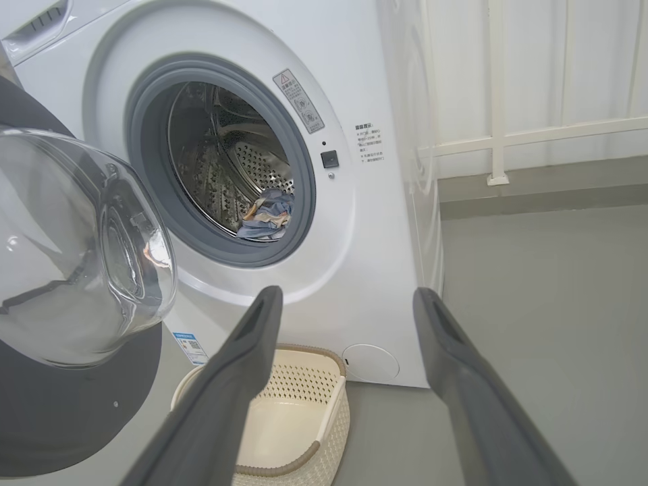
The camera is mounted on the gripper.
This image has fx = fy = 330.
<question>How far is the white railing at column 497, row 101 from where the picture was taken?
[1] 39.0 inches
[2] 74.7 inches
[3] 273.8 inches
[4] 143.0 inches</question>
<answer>[1] 39.0 inches</answer>
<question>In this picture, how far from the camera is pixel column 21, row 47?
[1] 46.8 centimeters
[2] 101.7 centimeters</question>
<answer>[1] 46.8 centimeters</answer>
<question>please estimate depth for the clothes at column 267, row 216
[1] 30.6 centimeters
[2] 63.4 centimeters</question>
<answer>[2] 63.4 centimeters</answer>
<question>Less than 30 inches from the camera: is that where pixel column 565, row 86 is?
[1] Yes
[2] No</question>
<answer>[2] No</answer>
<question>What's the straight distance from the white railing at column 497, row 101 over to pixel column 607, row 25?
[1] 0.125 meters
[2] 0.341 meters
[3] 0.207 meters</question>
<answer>[2] 0.341 meters</answer>
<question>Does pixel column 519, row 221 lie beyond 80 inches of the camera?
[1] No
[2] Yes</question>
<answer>[1] No</answer>
